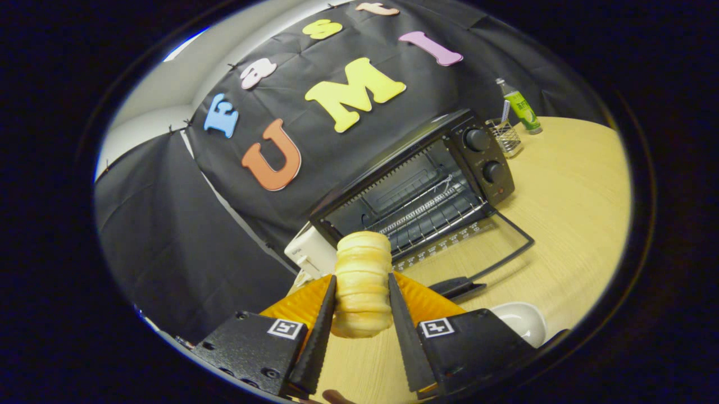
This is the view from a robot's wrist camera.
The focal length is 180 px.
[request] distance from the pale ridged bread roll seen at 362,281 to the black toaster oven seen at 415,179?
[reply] 38.9 centimetres
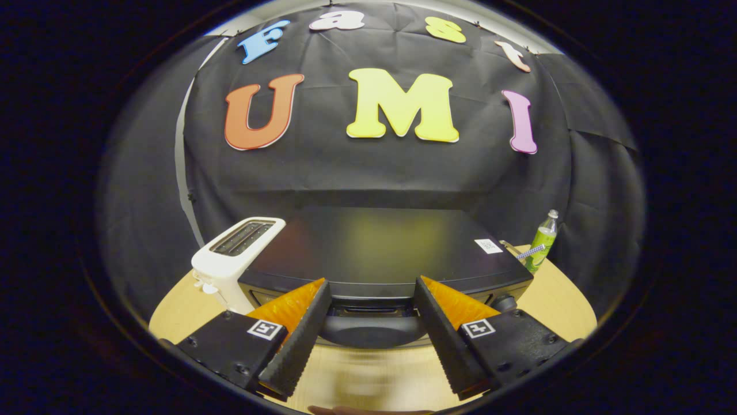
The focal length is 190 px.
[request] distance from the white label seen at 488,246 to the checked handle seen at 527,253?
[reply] 20.7 centimetres
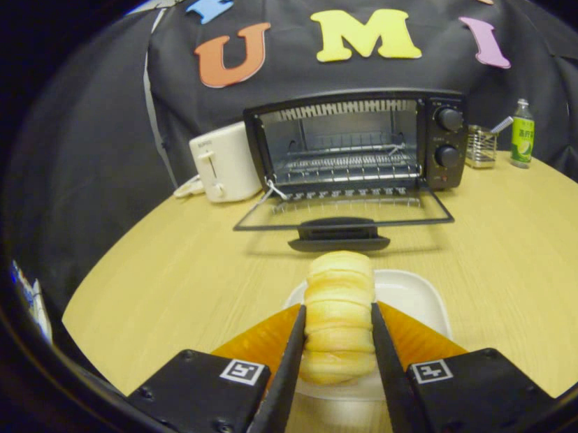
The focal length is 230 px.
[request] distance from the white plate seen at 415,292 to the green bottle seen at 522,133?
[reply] 51.8 centimetres
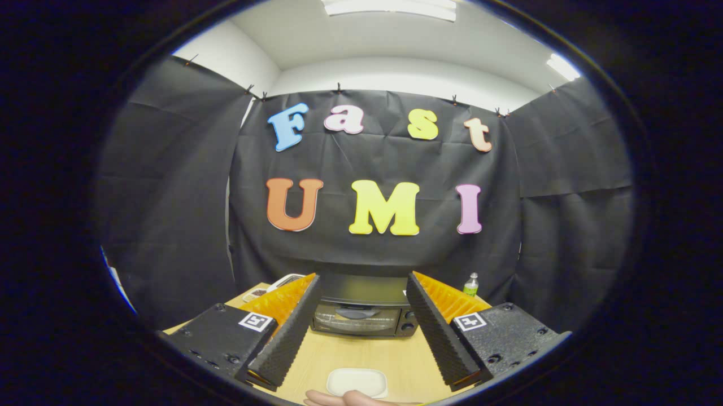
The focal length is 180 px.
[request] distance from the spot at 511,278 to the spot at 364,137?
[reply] 135.4 centimetres
